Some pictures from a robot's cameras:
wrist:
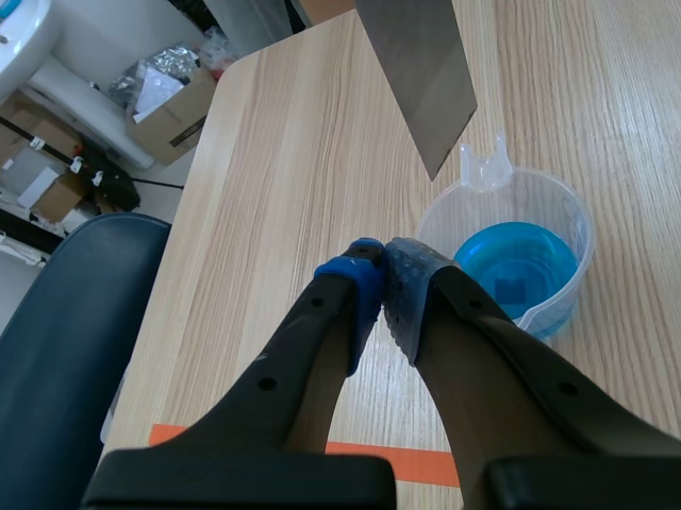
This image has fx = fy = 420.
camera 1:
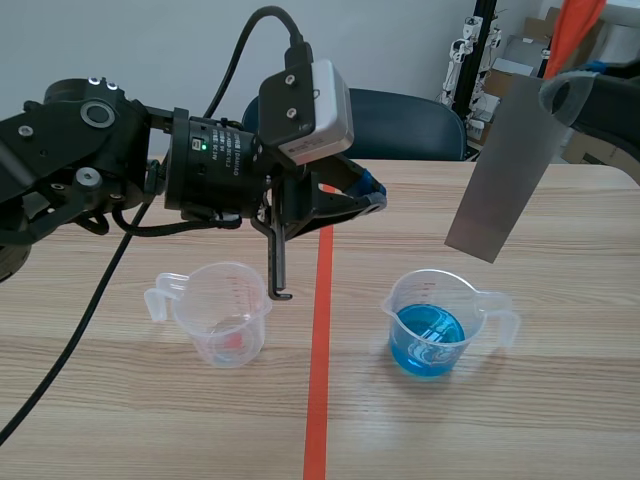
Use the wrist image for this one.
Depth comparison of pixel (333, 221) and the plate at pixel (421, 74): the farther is pixel (333, 221).
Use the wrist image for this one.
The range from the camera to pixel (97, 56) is 192.5 centimetres.
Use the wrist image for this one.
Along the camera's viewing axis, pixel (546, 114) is 34.3 centimetres out.
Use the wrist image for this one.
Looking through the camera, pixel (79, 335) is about 47.3 centimetres away.
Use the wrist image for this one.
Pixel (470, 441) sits 8.7 centimetres from the camera.
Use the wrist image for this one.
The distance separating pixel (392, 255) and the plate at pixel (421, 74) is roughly 6.9 centimetres.
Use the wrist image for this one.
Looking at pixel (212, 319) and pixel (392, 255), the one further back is pixel (212, 319).
